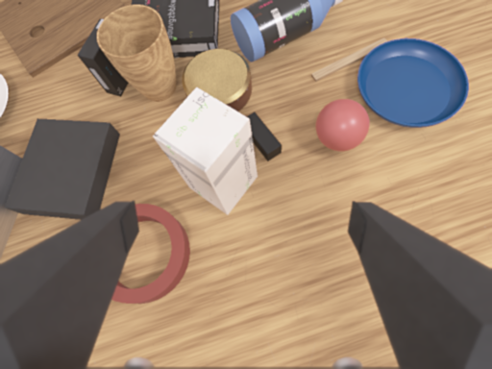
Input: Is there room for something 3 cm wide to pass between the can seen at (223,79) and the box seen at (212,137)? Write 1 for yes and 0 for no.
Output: 1
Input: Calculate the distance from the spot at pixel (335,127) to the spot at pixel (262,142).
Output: 8 cm
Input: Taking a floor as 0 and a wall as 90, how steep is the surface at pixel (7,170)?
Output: 90 degrees
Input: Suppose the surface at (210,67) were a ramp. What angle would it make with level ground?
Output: 0 degrees
